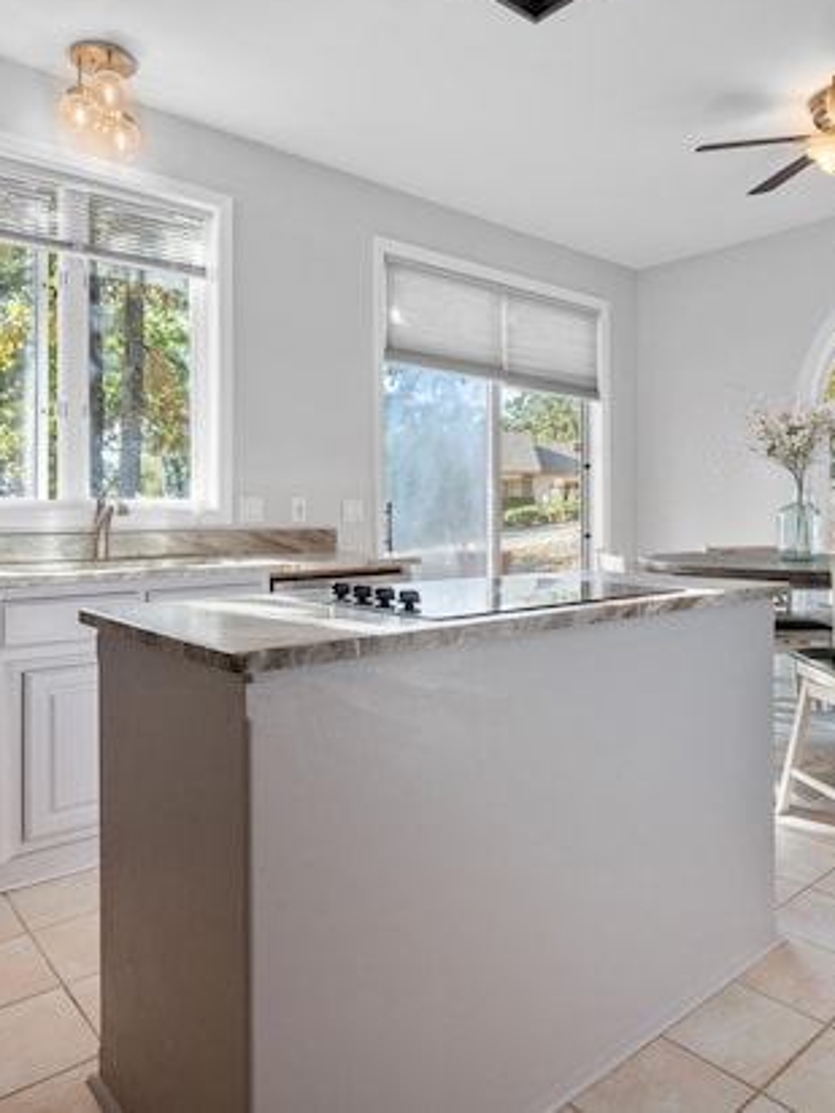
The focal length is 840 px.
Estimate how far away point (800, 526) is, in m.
3.410
